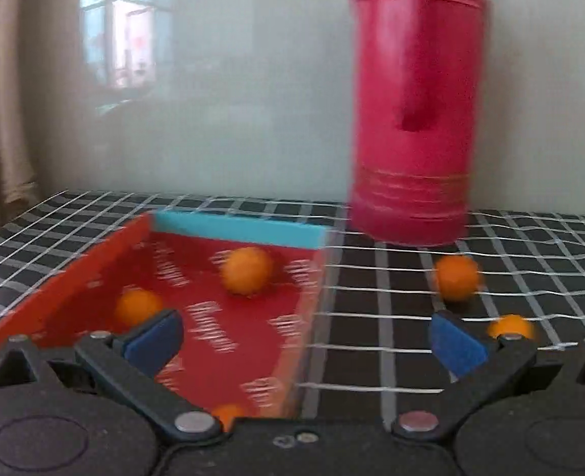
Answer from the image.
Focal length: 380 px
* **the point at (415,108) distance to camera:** 33 cm
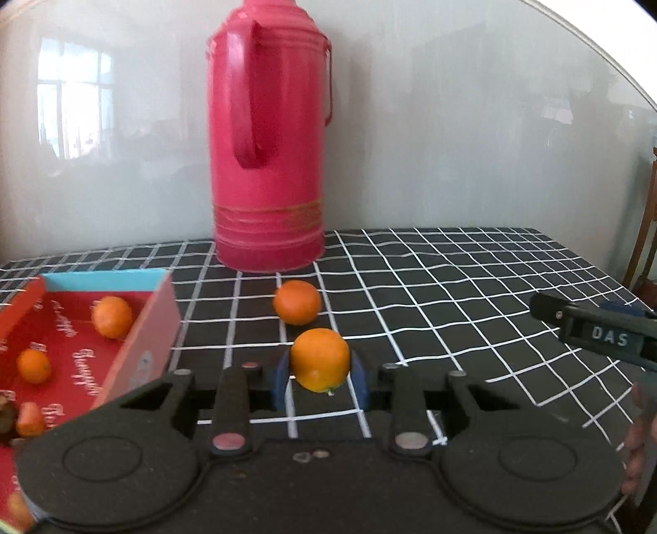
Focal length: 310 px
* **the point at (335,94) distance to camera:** 43 cm
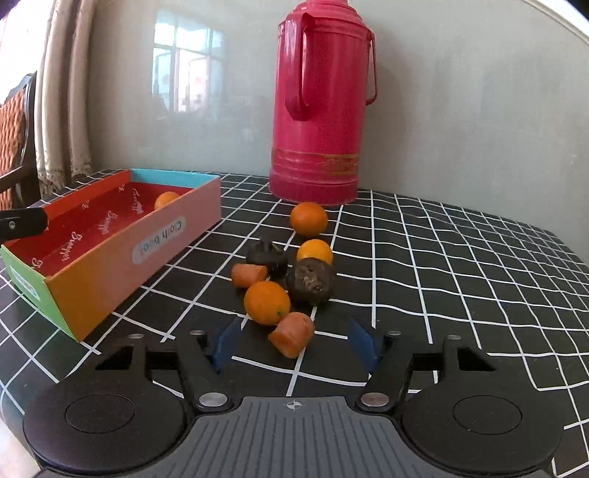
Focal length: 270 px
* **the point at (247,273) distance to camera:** 22 cm
